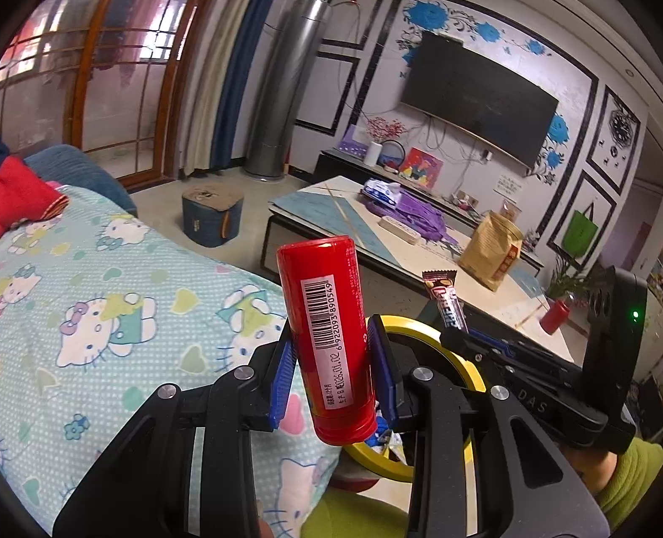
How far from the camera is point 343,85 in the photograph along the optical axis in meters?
1.89

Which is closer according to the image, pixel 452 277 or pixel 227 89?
pixel 452 277

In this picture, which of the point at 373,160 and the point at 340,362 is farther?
the point at 373,160

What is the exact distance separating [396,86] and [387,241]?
5.645 feet

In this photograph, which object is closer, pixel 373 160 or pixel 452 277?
pixel 452 277

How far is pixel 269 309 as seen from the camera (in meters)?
0.27

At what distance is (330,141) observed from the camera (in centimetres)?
218.4

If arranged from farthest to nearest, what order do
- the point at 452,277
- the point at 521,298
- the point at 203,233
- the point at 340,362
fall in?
the point at 203,233
the point at 521,298
the point at 452,277
the point at 340,362

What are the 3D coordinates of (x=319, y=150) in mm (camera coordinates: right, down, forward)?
(-112, -1121, 2269)

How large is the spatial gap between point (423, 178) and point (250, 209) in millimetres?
1358

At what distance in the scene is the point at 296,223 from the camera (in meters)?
0.81

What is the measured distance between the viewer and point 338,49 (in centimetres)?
172.2

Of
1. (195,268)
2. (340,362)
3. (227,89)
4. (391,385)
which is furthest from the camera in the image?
(227,89)

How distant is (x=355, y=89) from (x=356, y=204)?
1.54 metres

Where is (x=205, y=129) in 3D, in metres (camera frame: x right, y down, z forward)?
(-0.942, -1.039, 1.570)

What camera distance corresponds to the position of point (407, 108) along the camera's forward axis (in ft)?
5.89

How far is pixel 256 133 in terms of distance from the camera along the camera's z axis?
2.01 m

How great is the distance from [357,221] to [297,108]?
1678mm

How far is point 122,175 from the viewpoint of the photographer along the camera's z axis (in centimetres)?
137.1

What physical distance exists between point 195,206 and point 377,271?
0.91 metres

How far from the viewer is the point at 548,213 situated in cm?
161.8

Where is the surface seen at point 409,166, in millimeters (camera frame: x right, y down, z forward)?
(649, -851, 1967)

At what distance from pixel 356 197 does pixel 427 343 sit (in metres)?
0.86
